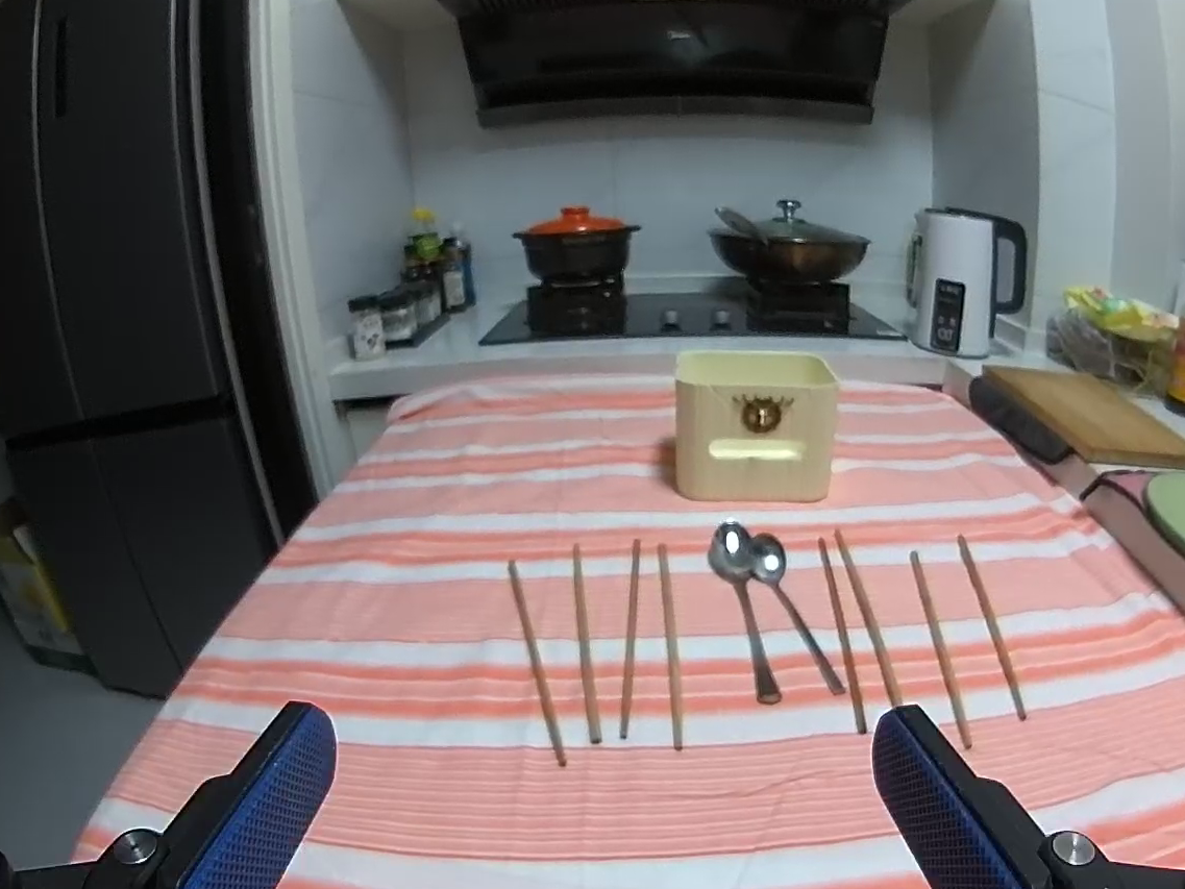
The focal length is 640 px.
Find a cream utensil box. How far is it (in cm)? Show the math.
Pixel: (753, 417)
Edge pixels: (677, 425), (835, 427)
Size in pixels = sqrt((835 - 677)^2 + (427 - 425)^2) = 158 px
Real size ≈ 15.9 cm
Distance from the camera = focal length * real size / size in pixels = 640 * 15.9 / 158 = 64.4 cm
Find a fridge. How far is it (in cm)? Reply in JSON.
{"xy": [98, 318], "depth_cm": 91.2}
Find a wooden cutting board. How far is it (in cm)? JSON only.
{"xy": [1083, 408], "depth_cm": 65.1}
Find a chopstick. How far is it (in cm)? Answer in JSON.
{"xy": [972, 572], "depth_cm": 50.6}
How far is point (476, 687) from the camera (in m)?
0.432
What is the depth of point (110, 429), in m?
1.028
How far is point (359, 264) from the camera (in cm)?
110.5
